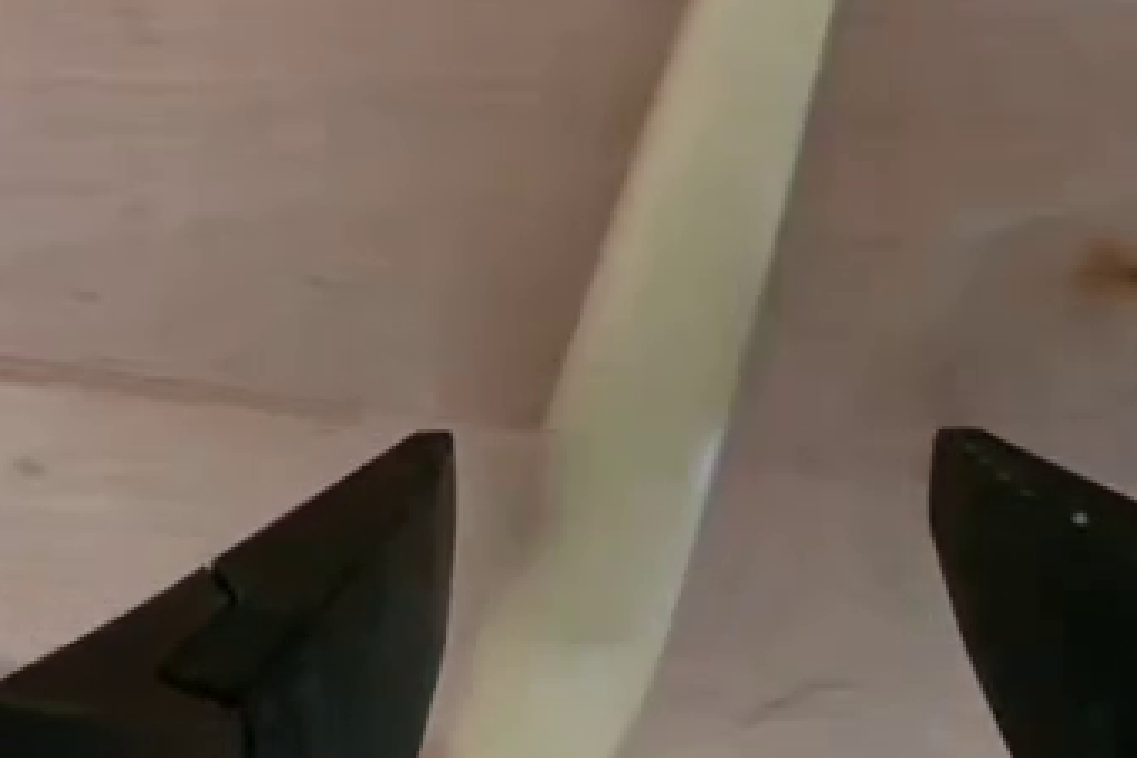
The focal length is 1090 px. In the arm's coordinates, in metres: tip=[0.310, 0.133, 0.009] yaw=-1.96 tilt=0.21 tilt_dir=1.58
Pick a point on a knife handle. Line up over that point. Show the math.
Knife handle: pixel (662, 350)
Spot straight below the gripper: (693, 450)
Offset right in the picture ≈ -0.004 m
Offset up in the picture ≈ 0.010 m
Picture right, in the arm's axes = (cos(yaw), sin(yaw)) = (cos(-1.96), sin(-1.96)) = (-0.379, -0.925)
Picture up, in the arm's axes = (-sin(yaw), cos(yaw)) = (0.925, -0.379)
Move = offset right * picture right + offset up * picture up = -0.004 * (-0.379, -0.925) + 0.010 * (0.925, -0.379) = (0.011, 0.000) m
Goal = tip + move = (0.310, 0.133) + (0.011, 0.000) = (0.321, 0.133) m
Distance to move = sqrt(0.011^2 + 0.000^2) = 0.011 m
Lined up before the move (within 0.02 m)? 0.011 < 0.02, so yes
